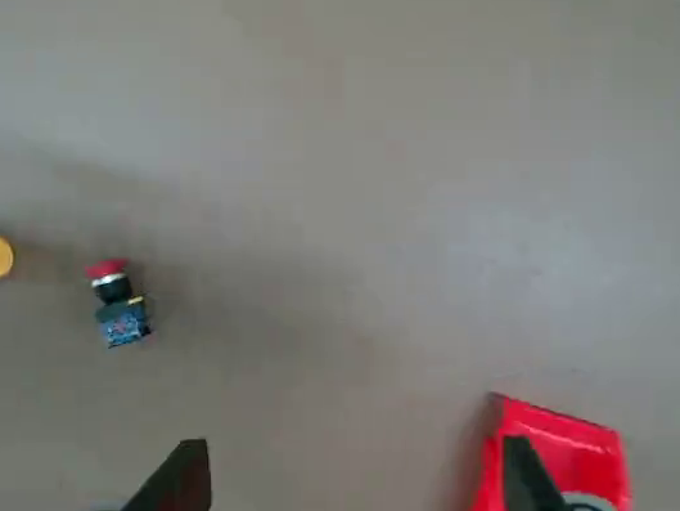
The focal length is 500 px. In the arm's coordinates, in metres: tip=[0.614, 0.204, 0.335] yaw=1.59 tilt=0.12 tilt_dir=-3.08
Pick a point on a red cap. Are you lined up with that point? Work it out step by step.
Red cap: pixel (109, 267)
Spot straight below the gripper: (381, 323)
Gap right in the picture ≈ -0.246 m
Gap up in the picture ≈ 0.057 m
Picture right, in the arm's axes = (cos(yaw), sin(yaw)) = (cos(1.59), sin(1.59)) = (-0.019, 1.000)
Picture up, in the arm's axes = (-sin(yaw), cos(yaw)) = (-1.000, -0.019)
Move = gap right × picture right + gap up × picture up = -0.246 × (-0.019, 1.000) + 0.057 × (-1.000, -0.019) = (-0.052, -0.247) m
Target = tip + move = (0.614, 0.204) + (-0.052, -0.247) = (0.562, -0.043) m
Length of the move = √((-0.052)² + (-0.247)²) = 0.252 m
Lined up (within 0.02 m)? 0.252 ≥ 0.02, so no
